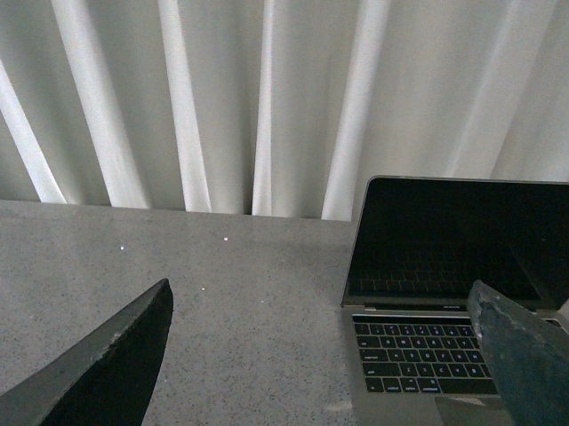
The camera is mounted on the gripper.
In this image, the spot at pixel column 354, row 120 is behind the spot at pixel column 13, row 351 by roughly 5.8 inches.
Measured point to point, the spot at pixel column 354, row 120 and the laptop at column 427, row 356 are 13.5 inches apart.
The laptop at column 427, row 356 appears at a camera distance of 16.3 inches.
The camera sees the spot at pixel column 267, row 217 at a depth of 26.3 inches.
Seen from the camera, the spot at pixel column 500, row 169 lies at a depth of 24.4 inches.
The depth of the spot at pixel column 32, row 128 is 22.3 inches.
The spot at pixel column 537, row 351 appears at a camera distance of 3.0 inches.
The vector from the spot at pixel column 537, row 351 to the spot at pixel column 153, row 12 has a length of 22.6 inches.
